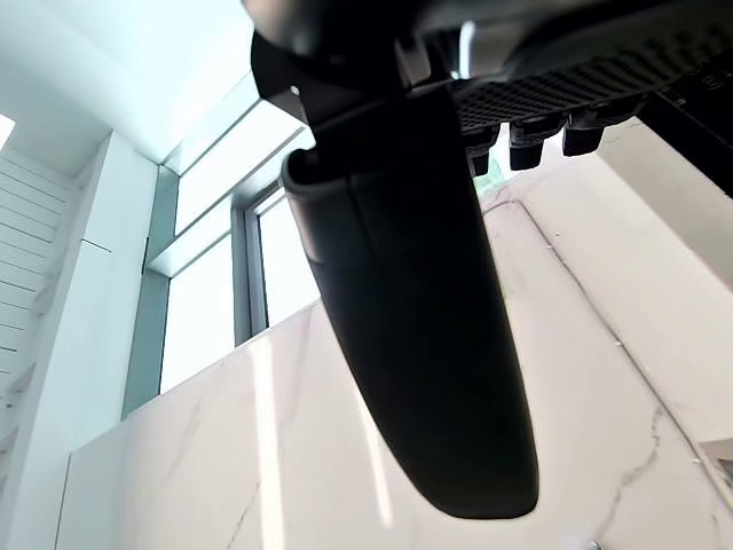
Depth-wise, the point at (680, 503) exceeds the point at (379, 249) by 29.1 cm.
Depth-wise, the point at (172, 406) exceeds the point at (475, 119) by 80.9 cm.
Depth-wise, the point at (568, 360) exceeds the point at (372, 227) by 40.1 cm.
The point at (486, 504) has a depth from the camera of 6.6 cm.
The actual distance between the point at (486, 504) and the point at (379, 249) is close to 5.3 cm.
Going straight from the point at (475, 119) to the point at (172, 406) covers 103.5 cm.
